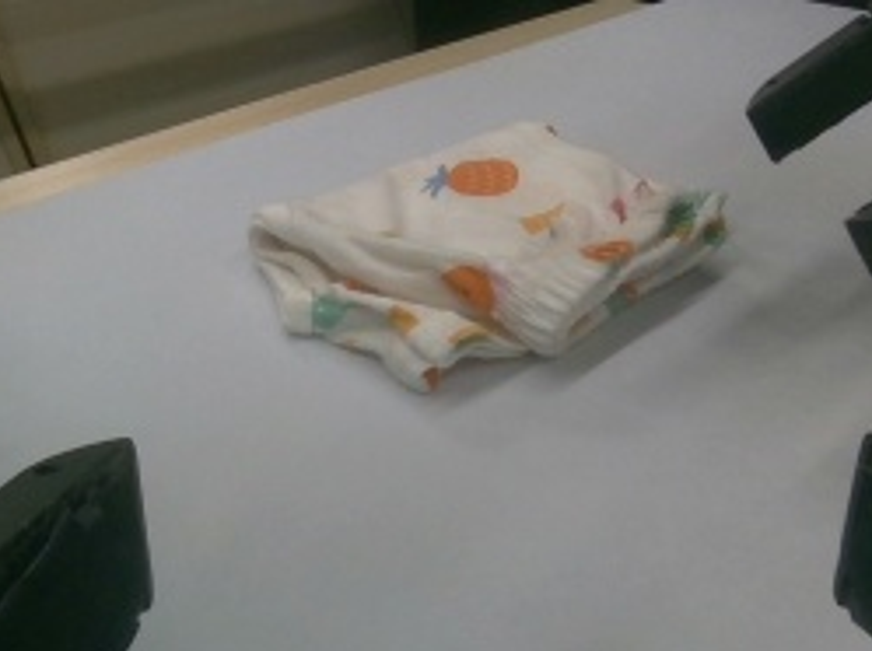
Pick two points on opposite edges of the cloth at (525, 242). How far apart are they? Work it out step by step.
Real size ≈ 14.9 cm
Edges: (283, 322), (689, 189)
Size in the image = √((689 - 283)² + (322 - 189)²) = 427 px
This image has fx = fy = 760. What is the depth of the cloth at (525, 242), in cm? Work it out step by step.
Distance from the camera = focal length × real size / size in the image = 760 × 14.9 / 427 = 26.5 cm
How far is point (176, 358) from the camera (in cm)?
26.5
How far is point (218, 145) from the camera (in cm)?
40.4
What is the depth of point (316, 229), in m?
0.28
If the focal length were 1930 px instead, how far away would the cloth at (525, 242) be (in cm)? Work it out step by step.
Distance from the camera = focal length × real size / size in the image = 1930 × 14.9 / 427 = 67.3 cm
